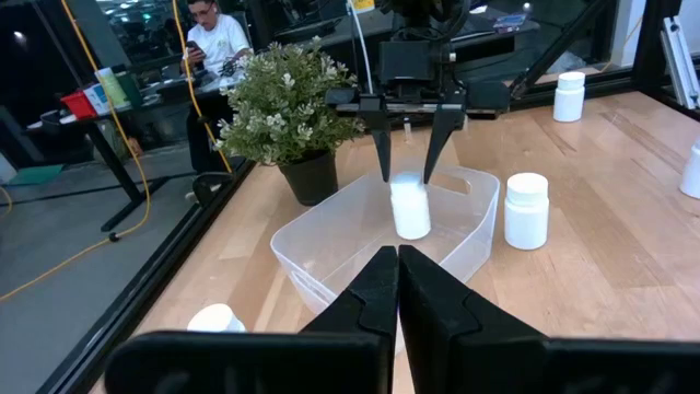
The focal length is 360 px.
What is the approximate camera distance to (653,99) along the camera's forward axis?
575 mm

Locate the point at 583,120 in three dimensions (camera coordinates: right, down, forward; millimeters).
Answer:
(370, -128, 565)

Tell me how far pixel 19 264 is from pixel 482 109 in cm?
306.6

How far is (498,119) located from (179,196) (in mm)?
2548

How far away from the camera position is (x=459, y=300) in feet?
0.227

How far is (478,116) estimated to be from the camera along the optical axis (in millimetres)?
392

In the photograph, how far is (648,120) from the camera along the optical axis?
1.709ft

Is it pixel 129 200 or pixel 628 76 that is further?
pixel 129 200

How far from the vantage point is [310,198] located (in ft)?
1.689

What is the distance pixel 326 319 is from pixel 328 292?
20.6 cm

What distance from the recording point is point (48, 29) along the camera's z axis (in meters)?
3.095

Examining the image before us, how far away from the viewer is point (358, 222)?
1.355ft

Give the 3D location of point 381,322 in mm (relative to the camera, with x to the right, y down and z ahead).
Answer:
(5, 21, 61)

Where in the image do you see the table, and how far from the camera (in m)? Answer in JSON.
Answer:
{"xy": [596, 219], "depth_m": 0.373}

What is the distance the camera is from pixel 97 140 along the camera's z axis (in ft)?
8.232

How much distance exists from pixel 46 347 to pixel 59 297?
0.396m

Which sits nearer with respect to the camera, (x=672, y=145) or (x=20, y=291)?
(x=672, y=145)

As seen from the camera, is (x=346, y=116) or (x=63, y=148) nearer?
(x=346, y=116)
